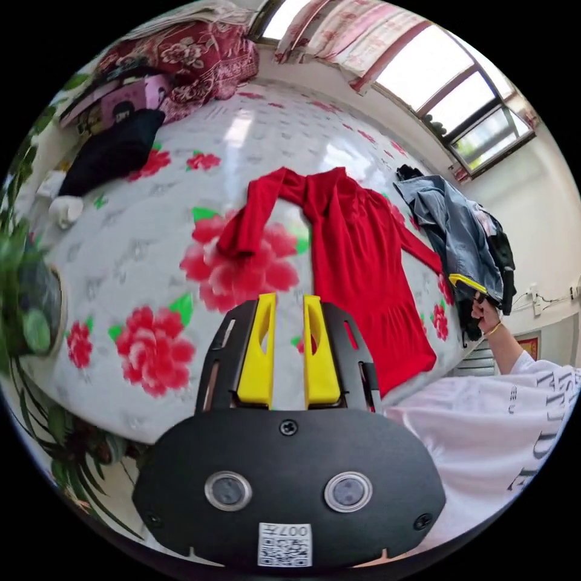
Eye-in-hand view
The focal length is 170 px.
Find the flower-printed bed cover. Give the pixel, then the depth in metres.
<200, 181>, 0.285 m
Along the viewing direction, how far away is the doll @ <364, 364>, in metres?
No doll in view, so I can't say.
